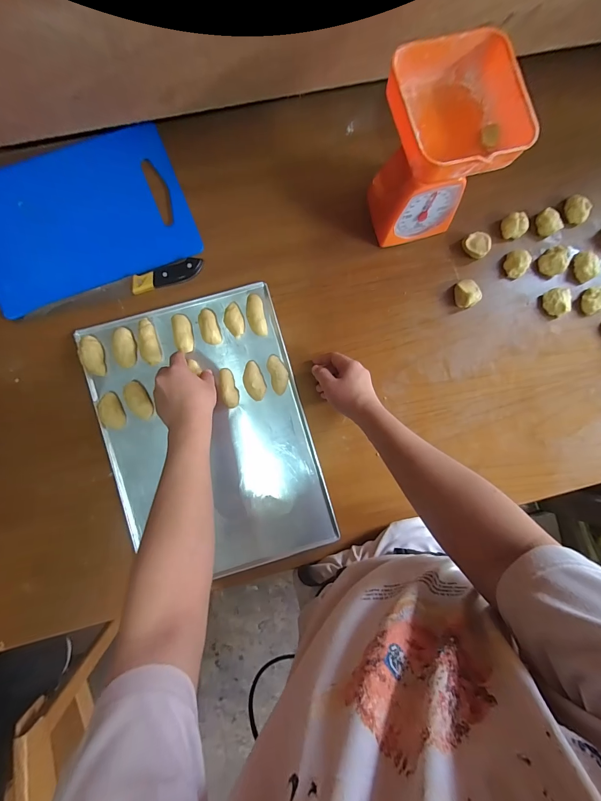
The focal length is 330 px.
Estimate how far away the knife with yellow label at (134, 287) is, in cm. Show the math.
Edges: (28, 317), (203, 259)
Real size ≈ 30.1 cm
Size in pixels = √((203 - 28)² + (317 - 259)²) = 184 px
Distance from the camera = focal length · real size / size in pixels = 330 · 30.1 / 184 = 54.0 cm
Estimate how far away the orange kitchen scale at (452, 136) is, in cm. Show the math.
Edges: (441, 36), (441, 232)
Real size ≈ 28.0 cm
Size in pixels = 232 - 36 = 196 px
Distance from the camera = focal length · real size / size in pixels = 330 · 28.0 / 196 = 47.1 cm
